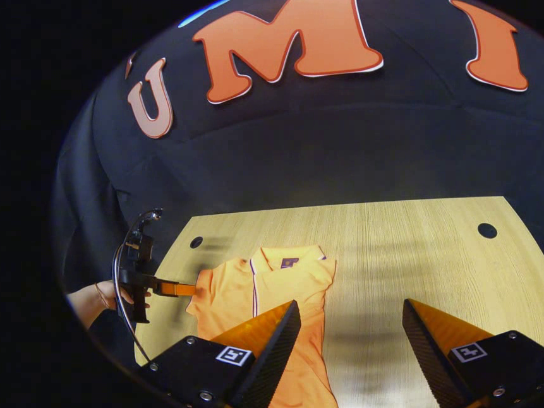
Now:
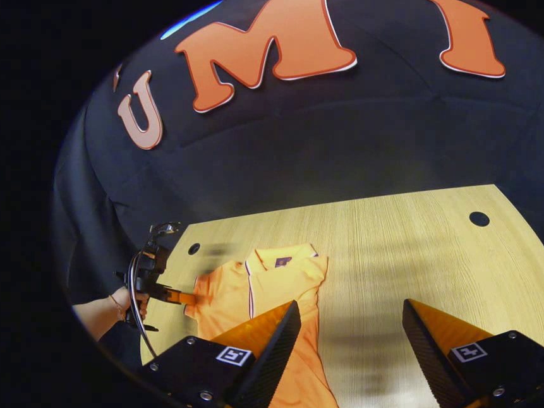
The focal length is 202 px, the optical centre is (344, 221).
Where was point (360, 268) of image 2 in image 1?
[367, 271]
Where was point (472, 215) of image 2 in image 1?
[480, 226]
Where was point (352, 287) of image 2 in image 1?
[357, 288]
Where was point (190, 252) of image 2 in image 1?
[192, 246]
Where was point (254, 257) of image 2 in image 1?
[259, 255]
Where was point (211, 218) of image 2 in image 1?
[216, 211]
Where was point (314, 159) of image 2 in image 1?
[328, 159]
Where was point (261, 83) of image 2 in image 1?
[281, 78]
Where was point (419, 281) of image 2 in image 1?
[425, 287]
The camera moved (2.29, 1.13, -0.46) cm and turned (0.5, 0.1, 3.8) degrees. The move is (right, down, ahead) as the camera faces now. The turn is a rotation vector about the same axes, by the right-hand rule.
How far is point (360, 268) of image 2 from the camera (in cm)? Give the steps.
Match in image 1: (367, 271)
Lens distortion: too large to triangulate
Estimated depth ≈ 38.9 cm
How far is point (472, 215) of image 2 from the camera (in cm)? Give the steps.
Match in image 1: (480, 226)
Lens distortion: too large to triangulate
Estimated depth ≈ 43.1 cm
